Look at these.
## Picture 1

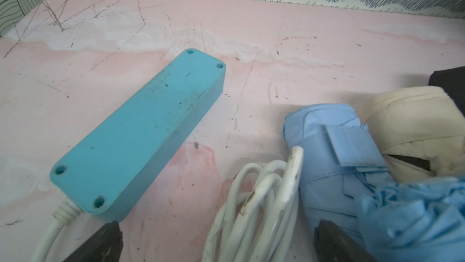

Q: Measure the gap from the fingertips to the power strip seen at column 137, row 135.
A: roughly 87 millimetres
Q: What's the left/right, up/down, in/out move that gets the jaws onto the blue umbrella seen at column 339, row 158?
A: right: 79 millimetres, up: 5 millimetres, forward: 46 millimetres
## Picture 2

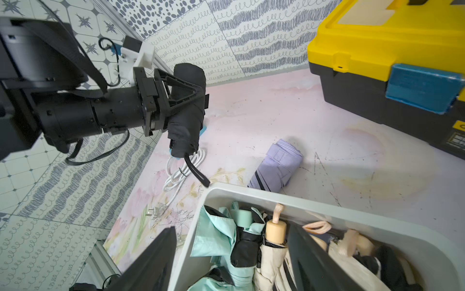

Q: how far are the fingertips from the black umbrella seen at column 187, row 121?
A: roughly 205 millimetres
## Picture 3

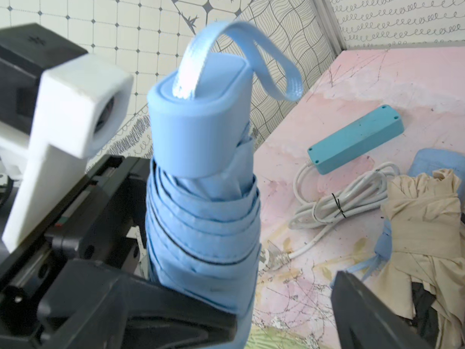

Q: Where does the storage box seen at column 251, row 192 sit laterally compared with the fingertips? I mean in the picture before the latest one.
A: right: 31 millimetres
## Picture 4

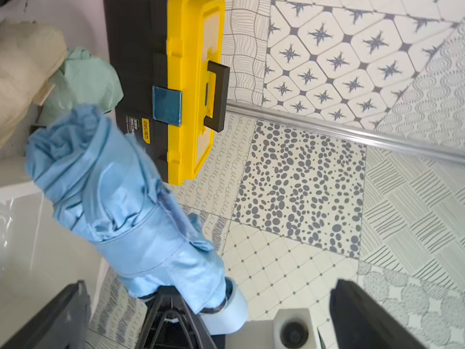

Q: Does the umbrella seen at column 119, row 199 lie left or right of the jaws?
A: left
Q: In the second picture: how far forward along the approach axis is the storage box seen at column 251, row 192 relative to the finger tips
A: roughly 124 millimetres
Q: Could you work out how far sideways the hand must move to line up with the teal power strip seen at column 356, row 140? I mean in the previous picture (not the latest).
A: right: 223 millimetres
